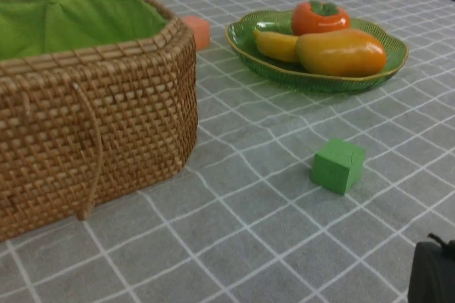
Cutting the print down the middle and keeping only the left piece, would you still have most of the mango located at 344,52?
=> No
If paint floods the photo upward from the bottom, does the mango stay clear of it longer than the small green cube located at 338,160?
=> Yes
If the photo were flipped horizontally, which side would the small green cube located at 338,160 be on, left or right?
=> Left
